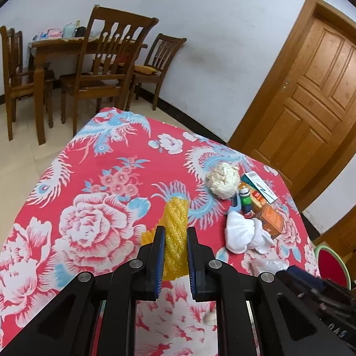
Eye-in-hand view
the yellow ridged wrapper located at (175, 233) depth = 4.2 inches.
Euclidean distance the yellow ridged wrapper located at (175, 233) to the small green-capped bottle located at (245, 199) = 8.4 inches.
viewer distance to the small green-capped bottle located at (245, 199) = 11.1 inches.
nearest to cam (the red floral tablecloth located at (94, 219)|point (136, 183)) = The red floral tablecloth located at (94, 219).
line length point (184, 50) to the red floral tablecloth located at (94, 219) = 74.3 inches.
point (98, 184) depth from viewpoint = 8.7 inches.
Distance (point (98, 184), point (289, 67)) = 67.6 inches.
